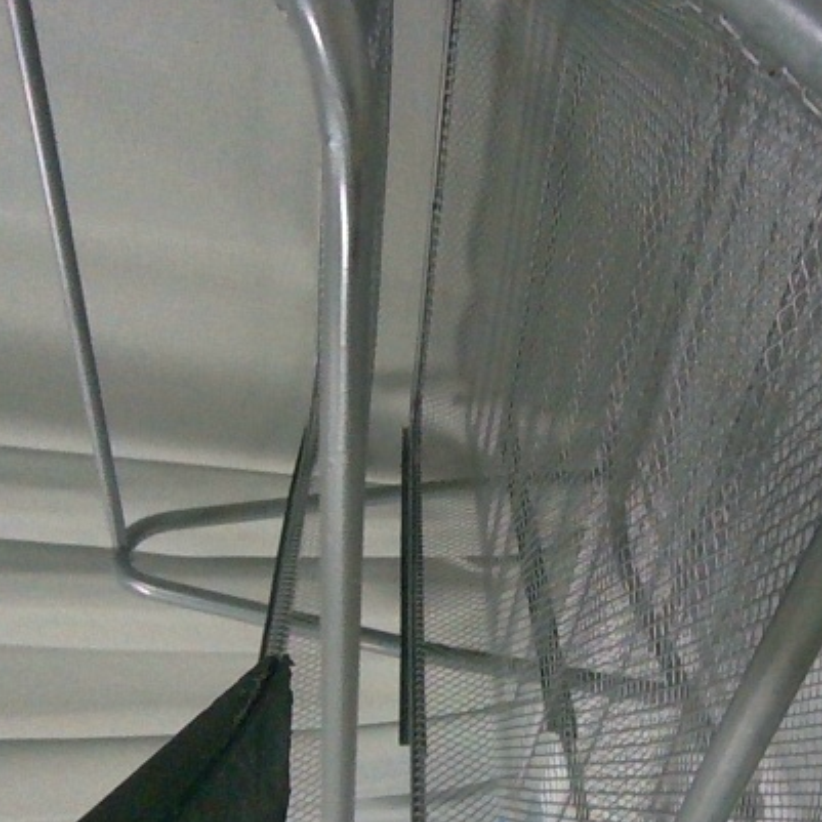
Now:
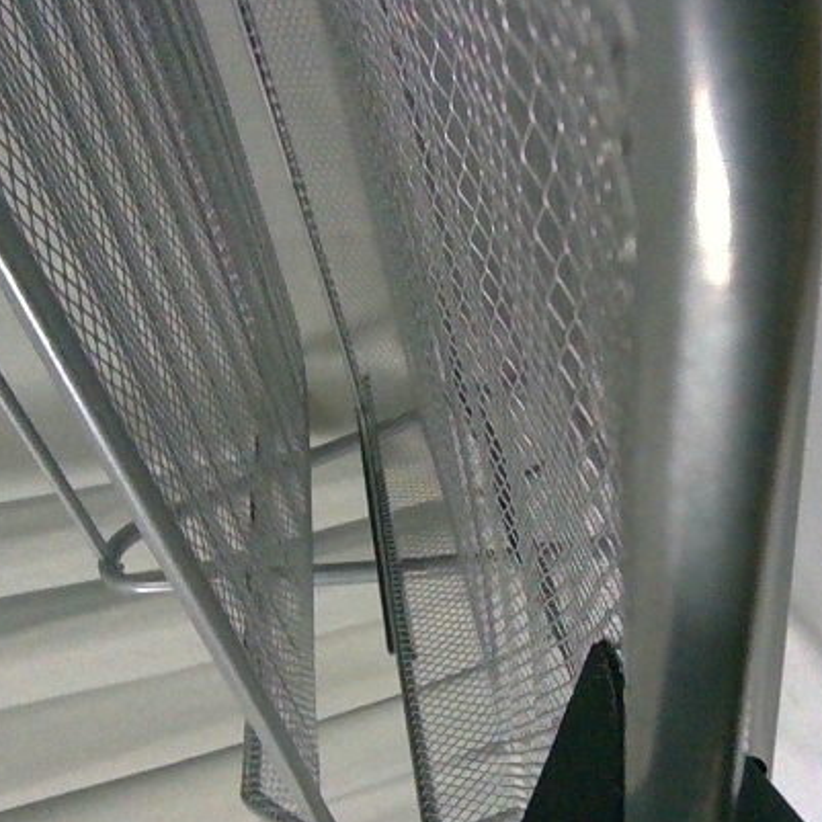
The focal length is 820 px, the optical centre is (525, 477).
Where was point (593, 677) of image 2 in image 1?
on the gripper
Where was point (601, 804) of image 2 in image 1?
on the gripper
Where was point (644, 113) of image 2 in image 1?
moved
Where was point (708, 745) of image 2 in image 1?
on the gripper
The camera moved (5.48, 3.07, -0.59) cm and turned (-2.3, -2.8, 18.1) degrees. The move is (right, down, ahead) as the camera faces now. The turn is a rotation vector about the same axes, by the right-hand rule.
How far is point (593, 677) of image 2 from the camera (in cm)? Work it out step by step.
In image 1: it moves with the camera, so can't triangulate
Depth ≈ 8.8 cm
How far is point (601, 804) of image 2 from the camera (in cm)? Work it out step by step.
In image 1: it moves with the camera, so can't triangulate
Depth ≈ 7.0 cm
